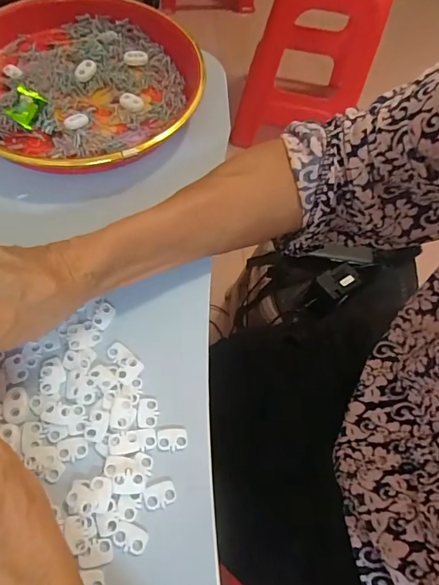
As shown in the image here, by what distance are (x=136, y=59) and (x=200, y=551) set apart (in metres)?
0.410

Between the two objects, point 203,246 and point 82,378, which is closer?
point 82,378

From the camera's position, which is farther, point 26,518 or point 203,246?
point 203,246

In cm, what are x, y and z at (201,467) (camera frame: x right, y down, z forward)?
(-1.2, 10.2, 24.2)

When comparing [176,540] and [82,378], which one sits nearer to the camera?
[176,540]

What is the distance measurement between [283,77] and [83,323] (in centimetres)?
169.8

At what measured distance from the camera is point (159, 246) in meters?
0.268

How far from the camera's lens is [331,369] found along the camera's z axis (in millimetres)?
426

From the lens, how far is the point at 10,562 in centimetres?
14.4

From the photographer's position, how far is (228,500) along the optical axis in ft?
1.304

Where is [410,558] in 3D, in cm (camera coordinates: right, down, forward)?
(13.0, 18.7, 31.0)

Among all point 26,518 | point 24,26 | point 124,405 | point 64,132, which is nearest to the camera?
point 26,518

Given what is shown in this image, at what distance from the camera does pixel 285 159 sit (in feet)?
1.009

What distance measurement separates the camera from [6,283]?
0.655 ft

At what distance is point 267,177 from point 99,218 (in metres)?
0.133

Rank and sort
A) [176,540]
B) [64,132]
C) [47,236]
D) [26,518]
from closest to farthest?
[26,518]
[176,540]
[47,236]
[64,132]

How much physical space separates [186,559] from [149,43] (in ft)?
1.450

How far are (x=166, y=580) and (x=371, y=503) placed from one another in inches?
7.25

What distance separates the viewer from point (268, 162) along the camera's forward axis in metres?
0.304

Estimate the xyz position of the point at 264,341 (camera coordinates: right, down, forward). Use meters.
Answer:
(0.043, 0.053, 0.459)

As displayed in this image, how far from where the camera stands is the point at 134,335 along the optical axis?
0.280 m

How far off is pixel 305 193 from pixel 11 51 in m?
0.321

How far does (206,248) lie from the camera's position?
0.291 m
